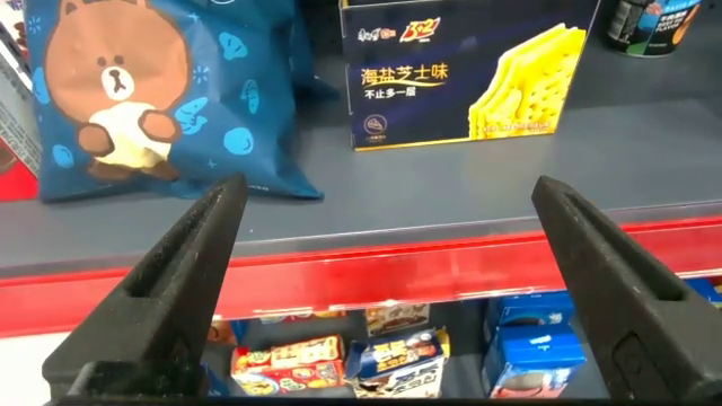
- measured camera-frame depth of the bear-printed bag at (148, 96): 22 centimetres.
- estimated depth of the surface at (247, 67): 23 centimetres.
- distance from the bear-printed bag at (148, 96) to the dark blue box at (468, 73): 21 centimetres.
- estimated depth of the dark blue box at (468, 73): 26 centimetres.
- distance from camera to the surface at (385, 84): 26 centimetres.
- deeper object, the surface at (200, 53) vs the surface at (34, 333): The surface at (34, 333).
